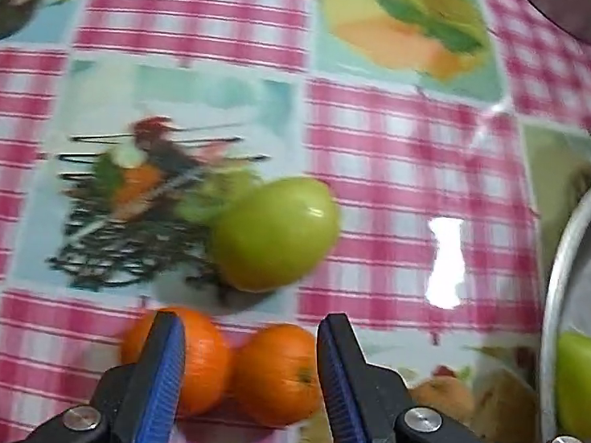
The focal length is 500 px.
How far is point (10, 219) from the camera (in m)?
0.203
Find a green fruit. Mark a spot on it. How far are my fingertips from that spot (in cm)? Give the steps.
Where the fingertips would meet: pixel (245, 324), depth: about 13.1 cm
Green fruit: pixel (270, 237), depth: about 17.4 cm
Forward = object depth - fingertip depth = 17.4 - 13.1 = 4.3 cm
Right of the fingertips: about 0.9 cm
Down from the fingertips: about -2.0 cm
Total distance = sqrt(forward^2 + right^2 + down^2) = sqrt(4.3^2 + 0.9^2 + (-2.0)^2) = 4.8 cm
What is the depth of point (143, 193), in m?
0.214
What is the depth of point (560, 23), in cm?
29.4
